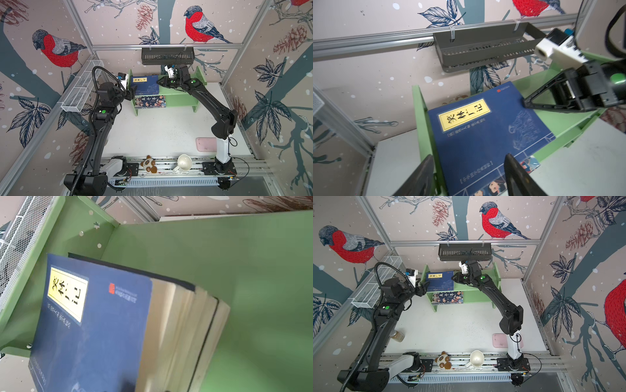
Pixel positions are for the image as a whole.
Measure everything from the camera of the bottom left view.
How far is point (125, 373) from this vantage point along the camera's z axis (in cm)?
9.5

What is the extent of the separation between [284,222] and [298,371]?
0.085 m

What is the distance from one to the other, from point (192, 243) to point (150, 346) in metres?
0.116

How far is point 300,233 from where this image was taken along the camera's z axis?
0.128 metres

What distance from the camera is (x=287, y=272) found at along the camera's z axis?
12.6cm

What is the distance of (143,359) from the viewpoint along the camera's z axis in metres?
0.088

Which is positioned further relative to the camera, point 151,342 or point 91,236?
point 91,236

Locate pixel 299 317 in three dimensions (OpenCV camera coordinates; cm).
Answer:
(7.5, 1.1, 11.5)

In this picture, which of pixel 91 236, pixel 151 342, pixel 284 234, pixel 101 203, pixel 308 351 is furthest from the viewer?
pixel 101 203

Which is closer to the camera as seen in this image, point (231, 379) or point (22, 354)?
point (231, 379)

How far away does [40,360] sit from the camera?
19.3 cm

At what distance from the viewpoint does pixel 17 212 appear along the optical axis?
0.444 metres

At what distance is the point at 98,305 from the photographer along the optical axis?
120mm

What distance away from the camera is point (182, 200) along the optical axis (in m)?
0.579

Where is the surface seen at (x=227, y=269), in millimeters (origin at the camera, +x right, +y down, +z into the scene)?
(50, -16, 149)

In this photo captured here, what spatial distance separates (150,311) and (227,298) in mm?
75

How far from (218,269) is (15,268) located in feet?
1.622

